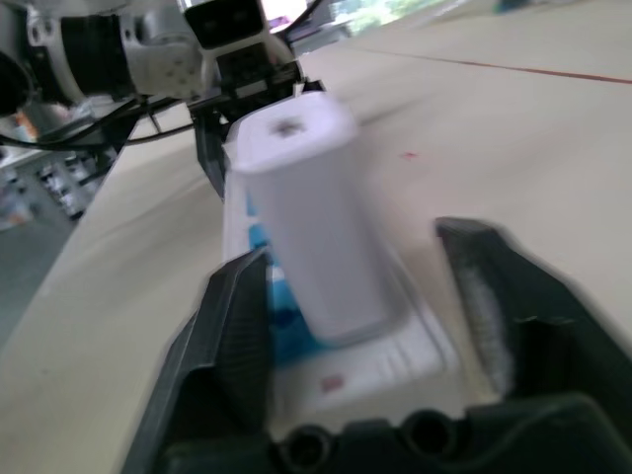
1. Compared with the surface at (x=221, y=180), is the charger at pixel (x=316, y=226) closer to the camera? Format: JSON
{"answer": true}
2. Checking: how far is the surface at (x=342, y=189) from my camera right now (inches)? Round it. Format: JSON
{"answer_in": 3}
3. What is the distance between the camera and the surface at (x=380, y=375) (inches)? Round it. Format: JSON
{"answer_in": 3}
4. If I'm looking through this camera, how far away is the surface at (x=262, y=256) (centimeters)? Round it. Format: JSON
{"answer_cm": 9}
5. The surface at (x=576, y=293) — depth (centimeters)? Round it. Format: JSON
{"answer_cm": 7}
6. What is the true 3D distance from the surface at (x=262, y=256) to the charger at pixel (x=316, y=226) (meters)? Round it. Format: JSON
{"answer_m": 0.02}
